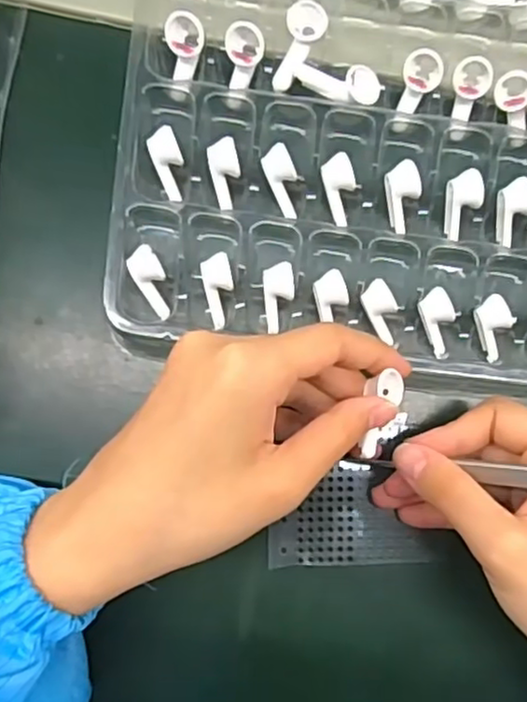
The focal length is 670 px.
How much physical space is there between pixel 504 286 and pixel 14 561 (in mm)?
215

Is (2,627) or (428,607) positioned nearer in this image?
(2,627)

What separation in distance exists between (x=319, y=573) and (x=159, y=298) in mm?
138

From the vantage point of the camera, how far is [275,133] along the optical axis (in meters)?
0.292

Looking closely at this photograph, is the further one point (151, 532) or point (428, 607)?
point (428, 607)

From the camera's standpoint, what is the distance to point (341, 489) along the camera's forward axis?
0.288 metres

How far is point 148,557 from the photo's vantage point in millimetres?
209

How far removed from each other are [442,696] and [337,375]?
157mm

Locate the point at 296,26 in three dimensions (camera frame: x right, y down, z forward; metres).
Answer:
(0.015, -0.129, 0.288)

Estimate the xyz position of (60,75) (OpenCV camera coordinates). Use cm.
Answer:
(-8.6, -11.6, 31.6)

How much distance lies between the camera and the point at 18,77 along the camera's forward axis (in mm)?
314

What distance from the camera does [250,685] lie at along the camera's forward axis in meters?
0.282

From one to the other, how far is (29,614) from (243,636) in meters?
0.109

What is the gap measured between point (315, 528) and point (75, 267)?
158 mm

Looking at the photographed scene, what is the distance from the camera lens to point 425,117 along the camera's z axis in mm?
298

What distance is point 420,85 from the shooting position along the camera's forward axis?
28.6 cm

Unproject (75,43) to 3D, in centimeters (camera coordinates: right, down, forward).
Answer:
(-7.9, -13.0, 31.7)

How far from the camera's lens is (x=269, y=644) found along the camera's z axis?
0.284m

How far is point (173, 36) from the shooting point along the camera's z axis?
0.948 ft

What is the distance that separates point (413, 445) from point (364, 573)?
0.071 metres
